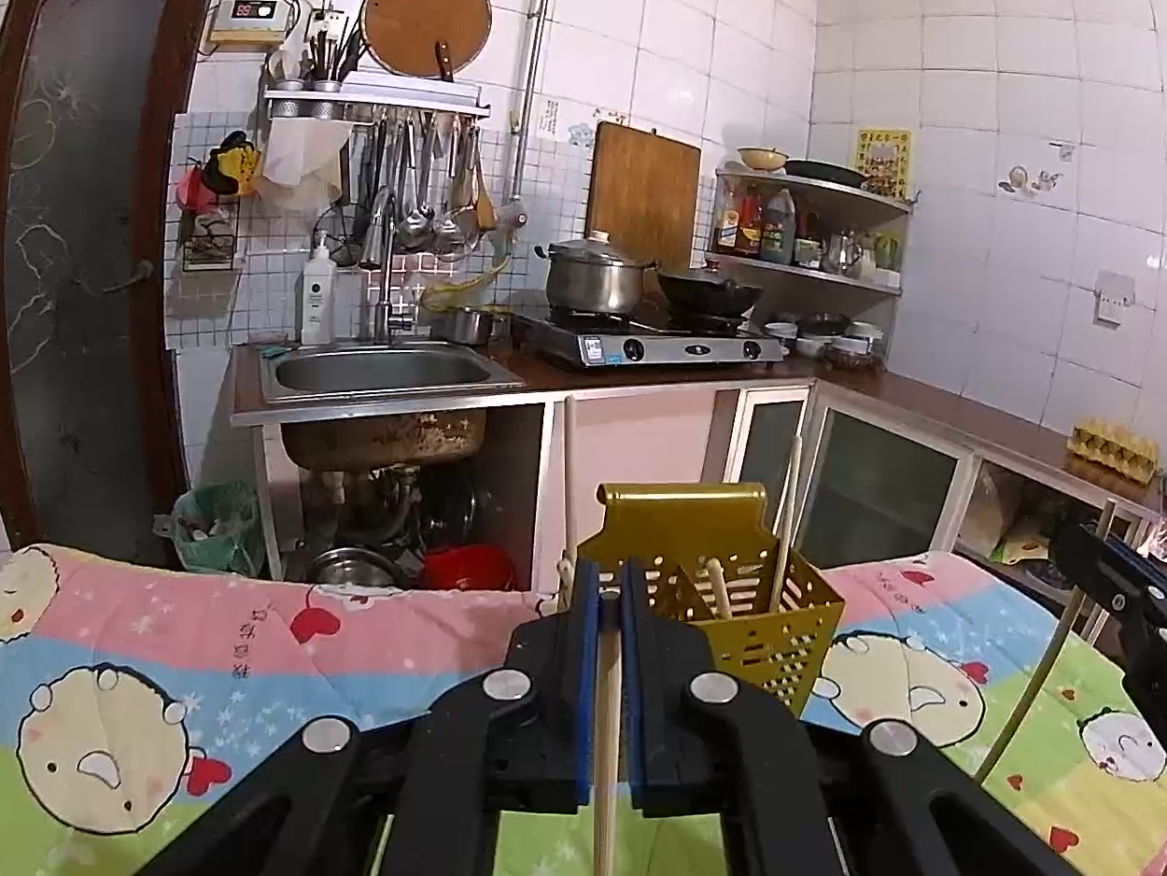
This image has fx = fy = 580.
As seen in the frame, should the cartoon-print cloth located at (142, 680) be carried up or down to reach the sink located at (385, 372)?
Up.

As seen in the frame, should the pot located at (599, 278) be carried up or down to reach the cartoon-print cloth located at (142, 680)?
Down.

I need the pot located at (599, 278) at the cartoon-print cloth located at (142, 680). Do I move it left or right in the picture?
Left.

Is the pot located at (599, 278) too wide for a 0.5 meters grip?
Nope.

Compared with the pot located at (599, 278), is the cartoon-print cloth located at (142, 680) closer to the camera or farther from it?
Closer.

answer left or right: which way must the sink located at (385, 372) move to be horizontally centred in the image?
Right.

If a person carried the sink located at (385, 372) to the cartoon-print cloth located at (142, 680), would they be moving it farther from the camera or closer to the camera?
Closer.

